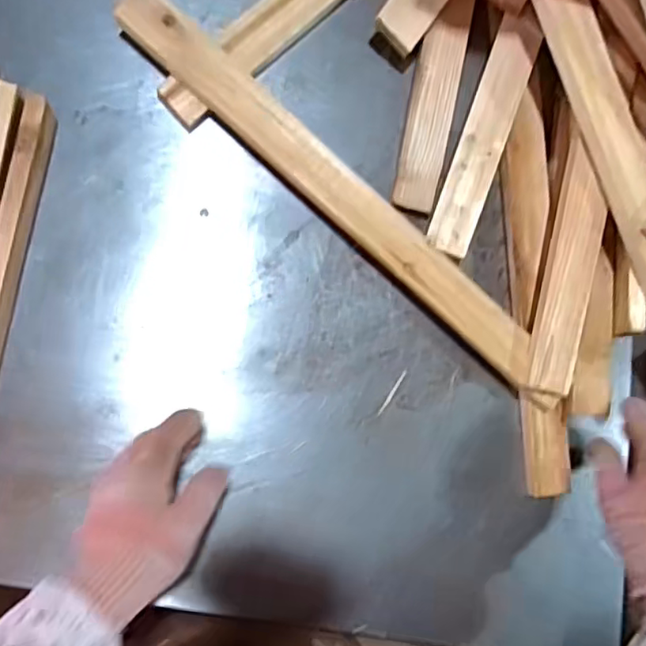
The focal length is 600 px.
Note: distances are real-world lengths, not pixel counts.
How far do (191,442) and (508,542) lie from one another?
0.312 meters

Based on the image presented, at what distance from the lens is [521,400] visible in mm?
559

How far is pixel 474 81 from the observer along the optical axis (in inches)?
22.82

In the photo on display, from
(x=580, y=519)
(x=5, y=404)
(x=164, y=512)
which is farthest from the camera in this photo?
(x=580, y=519)

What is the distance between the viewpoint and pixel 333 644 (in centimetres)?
67.6

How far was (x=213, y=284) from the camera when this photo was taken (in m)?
0.545

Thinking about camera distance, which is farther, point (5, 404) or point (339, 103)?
point (339, 103)

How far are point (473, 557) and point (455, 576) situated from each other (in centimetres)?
2.5

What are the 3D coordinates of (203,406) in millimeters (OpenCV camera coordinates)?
(-107, 79, 528)

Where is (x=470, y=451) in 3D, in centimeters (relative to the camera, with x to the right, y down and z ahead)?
(14.1, 12.5, 55.6)

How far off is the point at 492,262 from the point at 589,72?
0.166m

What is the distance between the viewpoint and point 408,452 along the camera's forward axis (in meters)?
0.550

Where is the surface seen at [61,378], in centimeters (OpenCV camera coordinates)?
(-22.7, 5.2, 51.3)

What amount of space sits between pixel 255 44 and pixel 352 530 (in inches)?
17.07

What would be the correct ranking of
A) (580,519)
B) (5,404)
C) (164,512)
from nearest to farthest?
(164,512) < (5,404) < (580,519)

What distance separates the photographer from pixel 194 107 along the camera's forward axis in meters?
0.539

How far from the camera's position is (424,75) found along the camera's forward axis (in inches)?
22.54

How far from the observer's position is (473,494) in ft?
1.807

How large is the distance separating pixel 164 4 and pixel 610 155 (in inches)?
15.11

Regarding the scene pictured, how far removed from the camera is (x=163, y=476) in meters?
0.425

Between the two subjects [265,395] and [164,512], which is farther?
[265,395]

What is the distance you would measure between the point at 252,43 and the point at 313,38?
0.057m

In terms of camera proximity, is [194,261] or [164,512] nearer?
[164,512]
